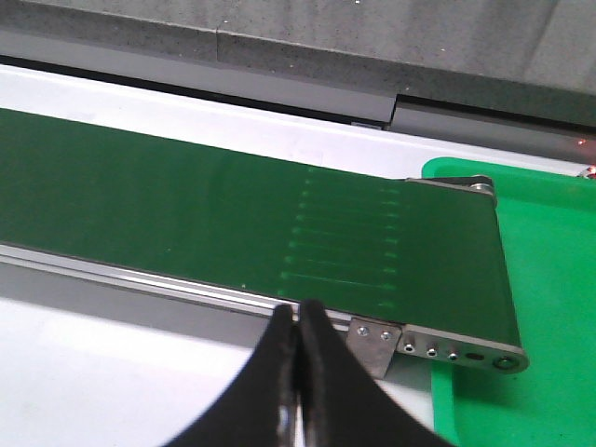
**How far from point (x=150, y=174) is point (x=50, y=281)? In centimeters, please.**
11.9 centimeters

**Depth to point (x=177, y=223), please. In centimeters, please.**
34.4 centimeters

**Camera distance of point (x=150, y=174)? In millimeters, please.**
379 millimeters

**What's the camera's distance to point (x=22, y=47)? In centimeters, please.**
59.3 centimeters

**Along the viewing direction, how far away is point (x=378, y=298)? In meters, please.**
0.310 meters

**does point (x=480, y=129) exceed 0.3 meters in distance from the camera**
yes

